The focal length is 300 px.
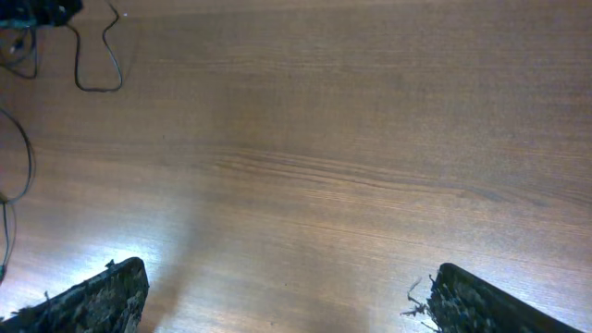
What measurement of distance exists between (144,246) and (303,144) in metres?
0.340

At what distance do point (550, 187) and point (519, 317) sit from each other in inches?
16.82

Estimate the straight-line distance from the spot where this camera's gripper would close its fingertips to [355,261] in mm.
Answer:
372

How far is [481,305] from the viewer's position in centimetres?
7.2

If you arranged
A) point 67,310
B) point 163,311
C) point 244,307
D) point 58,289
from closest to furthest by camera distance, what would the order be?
point 67,310
point 244,307
point 163,311
point 58,289

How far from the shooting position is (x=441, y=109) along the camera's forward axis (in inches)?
16.53

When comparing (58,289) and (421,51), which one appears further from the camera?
(58,289)

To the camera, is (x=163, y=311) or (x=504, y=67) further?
(x=163, y=311)

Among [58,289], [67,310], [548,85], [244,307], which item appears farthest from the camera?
[58,289]

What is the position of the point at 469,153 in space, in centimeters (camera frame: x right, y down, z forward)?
(24.1, -1.7, 40.8)

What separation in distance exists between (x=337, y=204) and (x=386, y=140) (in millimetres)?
119

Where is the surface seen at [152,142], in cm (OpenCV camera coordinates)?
(-25.6, -4.1, 54.1)

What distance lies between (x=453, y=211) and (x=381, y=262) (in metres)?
0.122

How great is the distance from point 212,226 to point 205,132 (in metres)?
0.159

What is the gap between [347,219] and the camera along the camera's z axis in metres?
0.446

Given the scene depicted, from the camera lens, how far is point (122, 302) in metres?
0.082

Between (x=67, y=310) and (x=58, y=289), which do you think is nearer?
(x=67, y=310)

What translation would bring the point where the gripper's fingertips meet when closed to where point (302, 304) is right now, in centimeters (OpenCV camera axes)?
(1.5, 17.7, 36.3)

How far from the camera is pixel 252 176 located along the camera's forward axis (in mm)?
488

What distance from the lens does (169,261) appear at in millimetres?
521

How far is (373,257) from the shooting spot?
434mm

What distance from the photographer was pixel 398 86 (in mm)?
437

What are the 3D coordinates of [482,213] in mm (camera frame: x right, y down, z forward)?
(254, 64, 400)

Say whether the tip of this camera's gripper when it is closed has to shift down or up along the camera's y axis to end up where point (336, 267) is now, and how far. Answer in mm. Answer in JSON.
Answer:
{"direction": "down", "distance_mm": 117}

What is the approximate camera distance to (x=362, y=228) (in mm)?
440

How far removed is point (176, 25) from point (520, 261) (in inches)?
25.67

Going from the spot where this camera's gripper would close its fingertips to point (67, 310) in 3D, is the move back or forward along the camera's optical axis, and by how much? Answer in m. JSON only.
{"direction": "back", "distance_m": 0.032}
